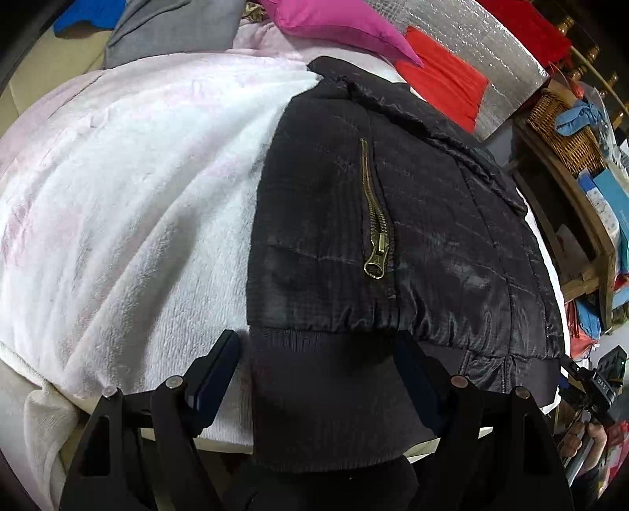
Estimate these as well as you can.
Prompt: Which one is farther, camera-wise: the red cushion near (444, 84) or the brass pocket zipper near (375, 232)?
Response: The red cushion is the farther one.

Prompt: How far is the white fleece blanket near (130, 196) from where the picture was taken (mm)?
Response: Close to 116 mm.

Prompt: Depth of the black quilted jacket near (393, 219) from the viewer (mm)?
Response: The depth is 148 mm.

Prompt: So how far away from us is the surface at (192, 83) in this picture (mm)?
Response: About 187 mm.

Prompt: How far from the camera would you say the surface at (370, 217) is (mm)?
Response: The surface at (370, 217) sits about 141 mm away.

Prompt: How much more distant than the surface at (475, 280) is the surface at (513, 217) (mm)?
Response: I'd say 133 mm.

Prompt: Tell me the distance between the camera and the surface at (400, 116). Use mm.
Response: It's about 235 mm away.

